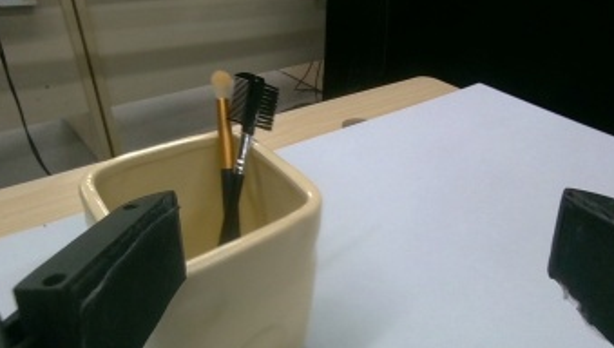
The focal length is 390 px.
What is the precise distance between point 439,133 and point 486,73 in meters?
0.834

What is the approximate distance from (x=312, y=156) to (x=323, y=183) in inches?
1.88

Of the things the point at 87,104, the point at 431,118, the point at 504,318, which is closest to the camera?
the point at 504,318

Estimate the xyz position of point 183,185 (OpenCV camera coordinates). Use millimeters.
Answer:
(-63, 6, 206)

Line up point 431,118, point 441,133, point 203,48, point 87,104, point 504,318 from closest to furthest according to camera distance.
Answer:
point 504,318 → point 441,133 → point 431,118 → point 87,104 → point 203,48

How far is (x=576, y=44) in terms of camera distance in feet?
3.054

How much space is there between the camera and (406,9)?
134.9cm

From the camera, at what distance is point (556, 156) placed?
437 millimetres

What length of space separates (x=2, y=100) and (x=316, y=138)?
1.114m

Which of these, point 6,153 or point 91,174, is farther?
point 6,153

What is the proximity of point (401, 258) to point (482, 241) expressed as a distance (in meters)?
0.076

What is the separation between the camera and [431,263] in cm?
28.9

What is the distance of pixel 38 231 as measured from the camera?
0.958 feet

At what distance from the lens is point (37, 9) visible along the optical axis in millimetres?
1091

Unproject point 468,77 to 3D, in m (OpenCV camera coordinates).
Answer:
(0.512, -0.307, 1.223)

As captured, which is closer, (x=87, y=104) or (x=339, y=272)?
(x=339, y=272)

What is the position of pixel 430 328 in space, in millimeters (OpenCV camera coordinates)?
(78, 98, 243)

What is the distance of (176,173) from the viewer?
20.0 centimetres

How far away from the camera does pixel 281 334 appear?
0.189m

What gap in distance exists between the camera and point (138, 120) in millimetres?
1542

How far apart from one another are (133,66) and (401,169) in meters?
1.213

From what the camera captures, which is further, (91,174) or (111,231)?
(91,174)

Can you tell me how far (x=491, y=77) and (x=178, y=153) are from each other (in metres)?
1.169
